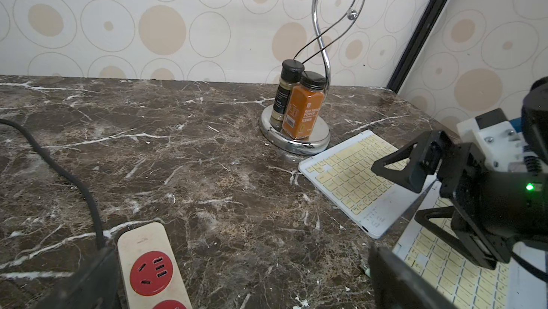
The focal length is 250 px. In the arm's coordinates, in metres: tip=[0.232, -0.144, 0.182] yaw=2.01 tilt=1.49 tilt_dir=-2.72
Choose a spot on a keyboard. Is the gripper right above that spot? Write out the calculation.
Keyboard: pixel (368, 197)
Going straight down, the gripper lands: below the picture
Gap right in the picture ≈ 0.234 m
Gap up in the picture ≈ 0.218 m
Picture right, in the arm's axes = (cos(yaw), sin(yaw)) = (cos(2.01), sin(2.01)) = (-0.425, 0.905)
Picture up, in the arm's axes = (-sin(yaw), cos(yaw)) = (-0.905, -0.425)
Move = gap right · picture right + gap up · picture up = 0.234 · (-0.425, 0.905) + 0.218 · (-0.905, -0.425) = (-0.297, 0.119) m
Target = tip + move = (0.232, -0.144) + (-0.297, 0.119) = (-0.065, -0.025) m
Distance to move = √((-0.297)² + 0.119²) = 0.320 m
Lined up (within 0.02 m)? 0.320 ≥ 0.02, so no
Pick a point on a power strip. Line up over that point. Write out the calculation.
Power strip: pixel (156, 293)
Going straight down, the gripper lands: below the picture
Gap right in the picture ≈ -0.045 m
Gap up in the picture ≈ 0.057 m
Picture right, in the arm's axes = (cos(yaw), sin(yaw)) = (cos(2.01), sin(2.01)) = (-0.425, 0.905)
Picture up, in the arm's axes = (-sin(yaw), cos(yaw)) = (-0.905, -0.425)
Move = gap right · picture right + gap up · picture up = -0.045 · (-0.425, 0.905) + 0.057 · (-0.905, -0.425) = (-0.032, -0.065) m
Target = tip + move = (0.232, -0.144) + (-0.032, -0.065) = (0.200, -0.209) m
Distance to move = √((-0.032)² + (-0.065)²) = 0.072 m
Lined up to begin with (within 0.02 m)? 0.072 ≥ 0.02, so no
